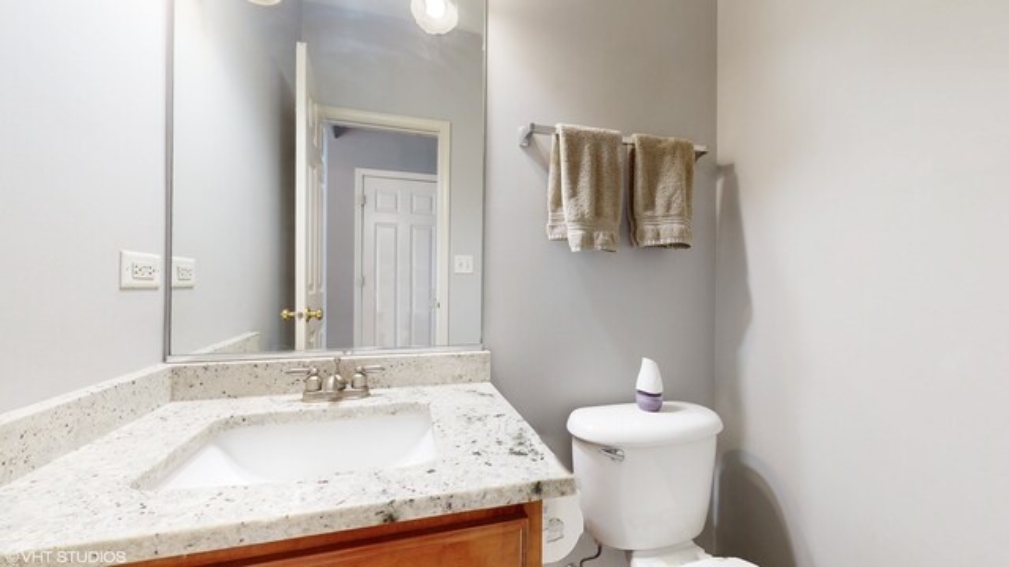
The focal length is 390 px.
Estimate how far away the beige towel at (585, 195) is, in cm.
113.7
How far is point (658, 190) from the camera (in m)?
1.213
